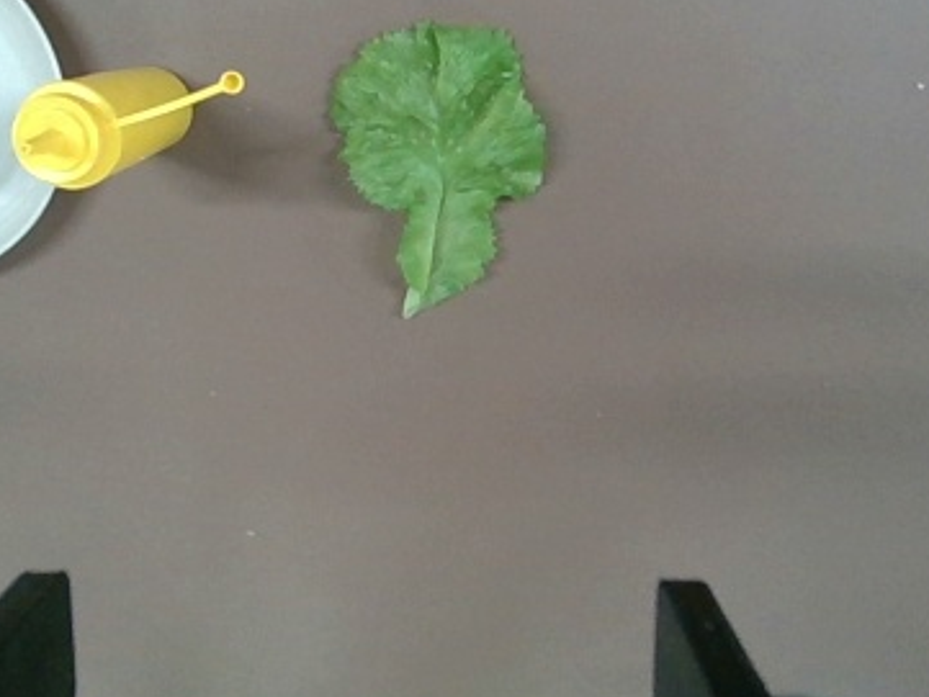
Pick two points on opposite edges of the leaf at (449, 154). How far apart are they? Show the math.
True span ≈ 13.9 cm
Endpoints: (400, 31), (491, 258)
Apparent span = √((491 − 400)² + (258 − 31)²) = 245 px
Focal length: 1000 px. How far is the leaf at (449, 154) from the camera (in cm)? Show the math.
Distance = focal length × true span / apparent span = 1000 × 13.9 / 245 = 56.7 cm
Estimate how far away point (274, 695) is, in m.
0.660
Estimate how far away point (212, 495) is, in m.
0.626
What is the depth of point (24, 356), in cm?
60.5
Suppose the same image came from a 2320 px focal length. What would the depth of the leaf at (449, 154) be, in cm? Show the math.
Distance = focal length × true span / apparent span = 2320 × 13.9 / 245 = 131.6 cm
